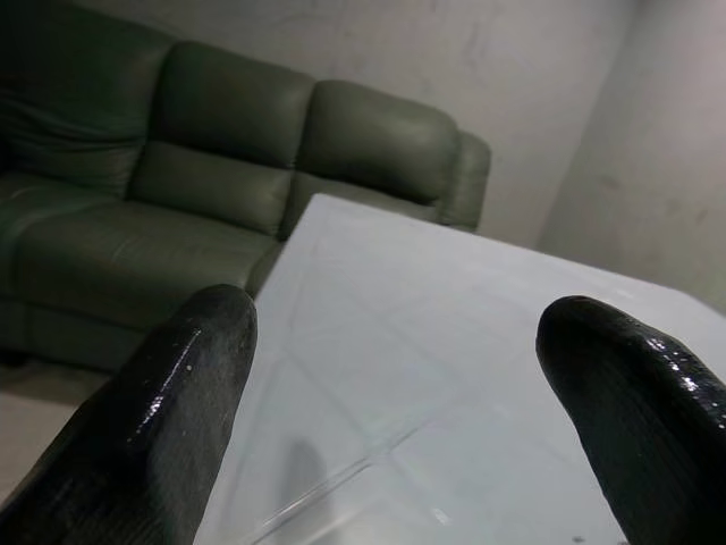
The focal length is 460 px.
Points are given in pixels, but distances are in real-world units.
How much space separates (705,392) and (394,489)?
7.25 inches

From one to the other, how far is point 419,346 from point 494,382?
0.064 m

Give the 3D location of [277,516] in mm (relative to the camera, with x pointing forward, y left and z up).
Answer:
(189, 37, -102)

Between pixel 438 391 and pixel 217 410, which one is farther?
pixel 438 391

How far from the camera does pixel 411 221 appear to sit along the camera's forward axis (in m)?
0.803

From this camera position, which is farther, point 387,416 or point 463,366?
point 463,366

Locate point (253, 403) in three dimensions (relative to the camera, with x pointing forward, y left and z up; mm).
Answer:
(252, 62, -73)

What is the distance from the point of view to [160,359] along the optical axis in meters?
0.068

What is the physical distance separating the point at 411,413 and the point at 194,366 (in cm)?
23.5

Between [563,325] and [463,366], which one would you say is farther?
[463,366]

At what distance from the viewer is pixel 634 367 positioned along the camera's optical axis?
0.072 m

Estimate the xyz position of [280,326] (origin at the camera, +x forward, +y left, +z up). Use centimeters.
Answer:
(34.3, 6.4, -4.2)

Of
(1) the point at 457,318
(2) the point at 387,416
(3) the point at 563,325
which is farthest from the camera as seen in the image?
(1) the point at 457,318

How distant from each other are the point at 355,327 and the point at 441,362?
74mm

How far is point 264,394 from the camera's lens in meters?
0.262

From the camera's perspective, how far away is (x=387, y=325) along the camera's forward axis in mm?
397

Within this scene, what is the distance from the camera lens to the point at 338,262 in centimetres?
51.5

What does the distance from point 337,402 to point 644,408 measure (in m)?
0.222

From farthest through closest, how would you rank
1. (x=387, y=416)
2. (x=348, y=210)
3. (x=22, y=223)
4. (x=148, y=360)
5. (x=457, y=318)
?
(x=22, y=223) > (x=348, y=210) > (x=457, y=318) > (x=387, y=416) > (x=148, y=360)

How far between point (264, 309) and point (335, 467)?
16.6 cm

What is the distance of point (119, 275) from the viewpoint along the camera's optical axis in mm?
1011

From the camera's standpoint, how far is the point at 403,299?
46.7 centimetres

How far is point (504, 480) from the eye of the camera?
0.250 meters
